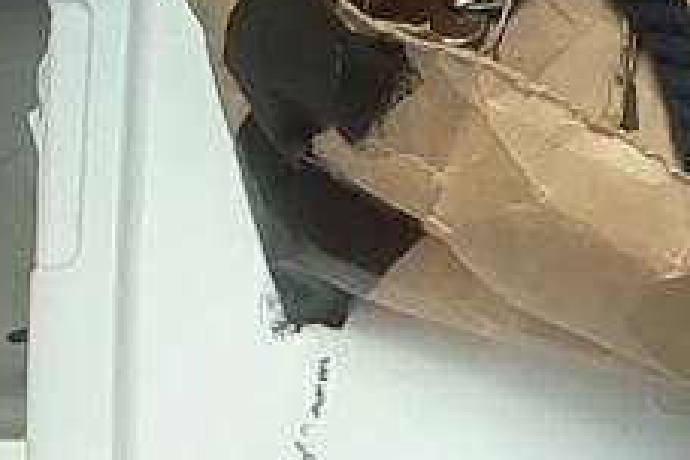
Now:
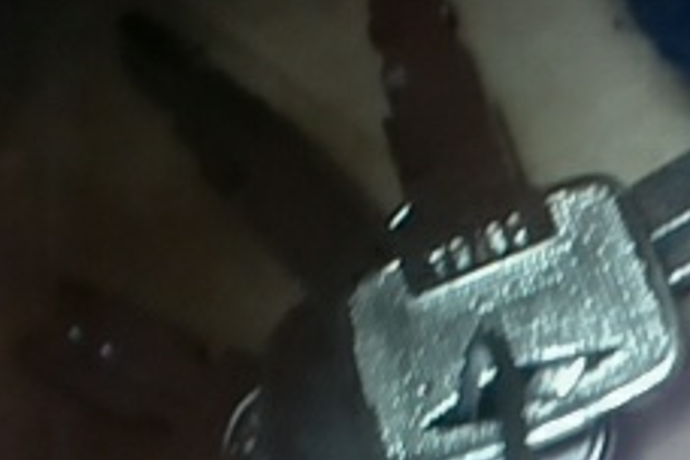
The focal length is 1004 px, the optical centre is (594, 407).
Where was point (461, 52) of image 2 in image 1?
out of view
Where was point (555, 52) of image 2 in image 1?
out of view
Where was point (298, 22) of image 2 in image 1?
out of view
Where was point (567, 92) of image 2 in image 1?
out of view
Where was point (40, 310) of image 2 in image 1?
out of view
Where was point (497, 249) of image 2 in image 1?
out of view
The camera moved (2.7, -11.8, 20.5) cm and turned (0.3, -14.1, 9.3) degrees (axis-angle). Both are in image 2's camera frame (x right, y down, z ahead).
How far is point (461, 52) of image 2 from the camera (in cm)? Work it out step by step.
Match in image 1: out of view, so can't triangulate
Estimated depth ≈ 8.5 cm
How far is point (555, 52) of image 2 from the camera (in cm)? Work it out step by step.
Match in image 1: out of view, so can't triangulate
Estimated depth ≈ 8.3 cm
